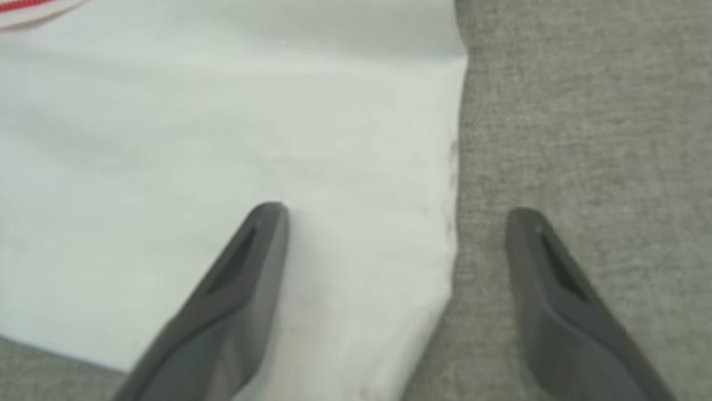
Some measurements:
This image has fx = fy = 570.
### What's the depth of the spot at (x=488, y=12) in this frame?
0.117 metres

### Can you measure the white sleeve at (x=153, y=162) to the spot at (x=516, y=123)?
0.072 metres

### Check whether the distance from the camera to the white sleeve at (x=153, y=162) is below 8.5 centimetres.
no

